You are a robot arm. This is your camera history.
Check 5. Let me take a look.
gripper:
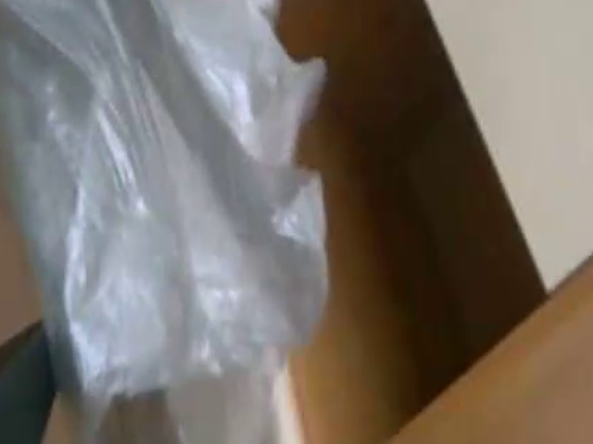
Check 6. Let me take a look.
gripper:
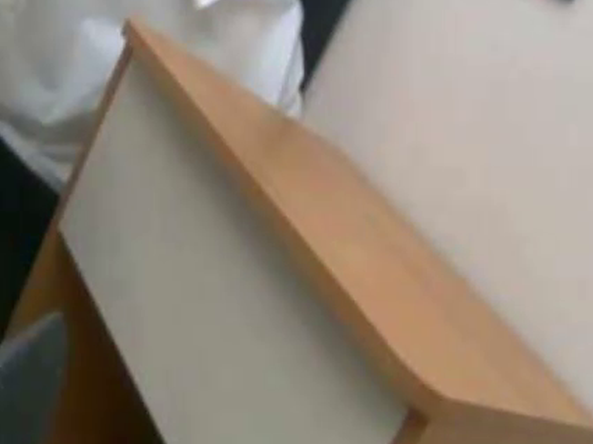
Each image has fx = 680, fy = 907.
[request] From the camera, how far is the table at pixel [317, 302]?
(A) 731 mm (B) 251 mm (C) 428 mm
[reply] (C) 428 mm
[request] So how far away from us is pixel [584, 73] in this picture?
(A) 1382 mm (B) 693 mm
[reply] (B) 693 mm
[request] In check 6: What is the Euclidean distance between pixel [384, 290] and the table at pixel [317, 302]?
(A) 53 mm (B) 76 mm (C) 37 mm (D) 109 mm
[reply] (A) 53 mm
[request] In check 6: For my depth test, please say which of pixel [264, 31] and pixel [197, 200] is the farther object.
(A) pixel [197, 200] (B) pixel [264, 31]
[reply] (B) pixel [264, 31]
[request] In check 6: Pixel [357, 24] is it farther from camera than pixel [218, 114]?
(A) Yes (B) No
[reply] (A) Yes
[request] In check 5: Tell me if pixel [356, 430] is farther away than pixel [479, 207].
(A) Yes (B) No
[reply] (B) No
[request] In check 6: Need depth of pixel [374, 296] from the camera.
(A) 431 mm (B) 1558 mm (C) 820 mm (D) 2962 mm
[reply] (A) 431 mm
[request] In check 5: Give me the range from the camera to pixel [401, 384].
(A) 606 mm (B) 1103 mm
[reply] (A) 606 mm
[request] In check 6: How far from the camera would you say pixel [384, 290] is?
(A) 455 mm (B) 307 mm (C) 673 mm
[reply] (A) 455 mm
